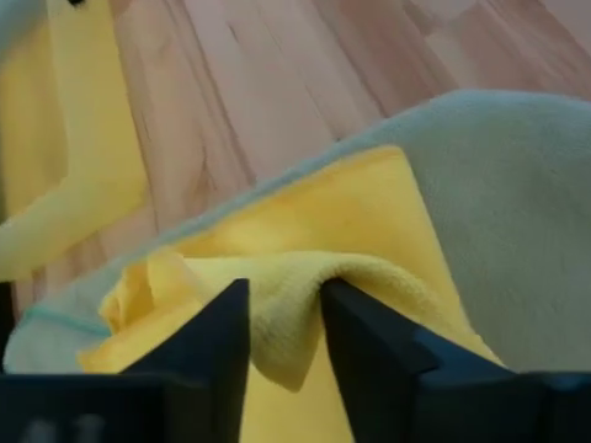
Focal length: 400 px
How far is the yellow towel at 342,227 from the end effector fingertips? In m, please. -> roughly 0.066 m
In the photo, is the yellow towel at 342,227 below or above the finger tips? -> above
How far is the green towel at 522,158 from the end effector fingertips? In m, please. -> roughly 0.118 m
